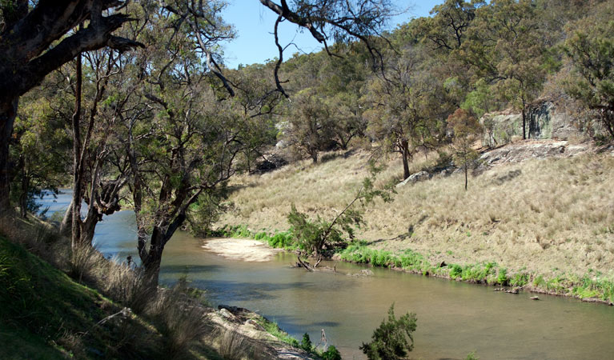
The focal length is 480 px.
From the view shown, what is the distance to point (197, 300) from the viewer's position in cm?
1188

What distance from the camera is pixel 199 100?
12344 mm

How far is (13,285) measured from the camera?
17.1 feet

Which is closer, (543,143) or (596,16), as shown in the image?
(543,143)

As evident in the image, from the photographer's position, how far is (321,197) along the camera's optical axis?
36.4 meters

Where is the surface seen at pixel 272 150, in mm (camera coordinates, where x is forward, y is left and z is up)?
(55406, 3968, 3461)

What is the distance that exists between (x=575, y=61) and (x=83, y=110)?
80.0 feet

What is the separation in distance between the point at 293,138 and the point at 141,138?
37.4 metres

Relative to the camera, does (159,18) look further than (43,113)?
No

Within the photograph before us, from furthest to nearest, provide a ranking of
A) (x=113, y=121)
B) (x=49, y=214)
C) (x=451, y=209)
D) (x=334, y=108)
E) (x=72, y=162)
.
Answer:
(x=334, y=108) → (x=49, y=214) → (x=451, y=209) → (x=72, y=162) → (x=113, y=121)

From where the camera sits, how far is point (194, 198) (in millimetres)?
13289

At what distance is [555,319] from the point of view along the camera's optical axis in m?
15.6

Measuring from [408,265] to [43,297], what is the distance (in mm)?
19899

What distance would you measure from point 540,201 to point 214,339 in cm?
2061

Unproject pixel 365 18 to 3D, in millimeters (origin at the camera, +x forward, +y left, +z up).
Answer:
(7645, -929, 2566)

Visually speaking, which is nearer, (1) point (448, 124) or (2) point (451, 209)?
(2) point (451, 209)

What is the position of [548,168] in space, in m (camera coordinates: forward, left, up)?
(26.80, -13.48, 0.65)

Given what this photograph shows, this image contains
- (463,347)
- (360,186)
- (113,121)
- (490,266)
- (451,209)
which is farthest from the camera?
(360,186)

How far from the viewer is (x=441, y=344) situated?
45.2 ft

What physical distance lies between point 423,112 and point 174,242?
1988 cm

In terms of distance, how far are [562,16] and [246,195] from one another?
43903 mm

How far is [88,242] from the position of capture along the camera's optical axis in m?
10.5

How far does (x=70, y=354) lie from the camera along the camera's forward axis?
4.79m
